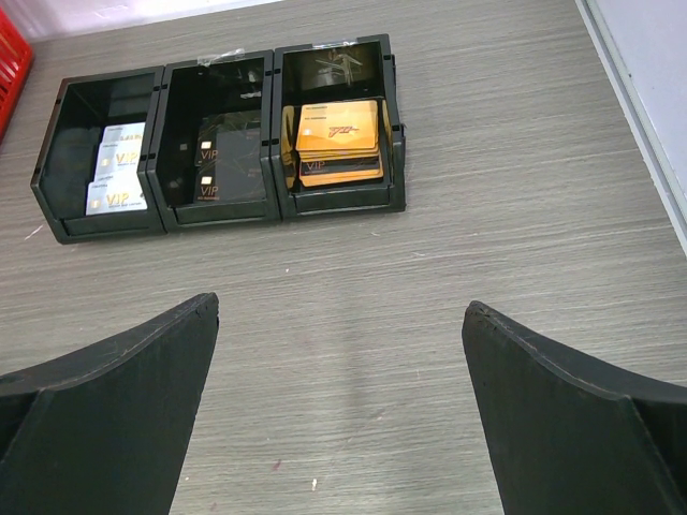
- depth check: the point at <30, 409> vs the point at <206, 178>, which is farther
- The point at <206, 178>.
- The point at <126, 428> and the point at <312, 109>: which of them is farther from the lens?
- The point at <312, 109>.
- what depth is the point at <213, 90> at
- Approx. 18.3 in.
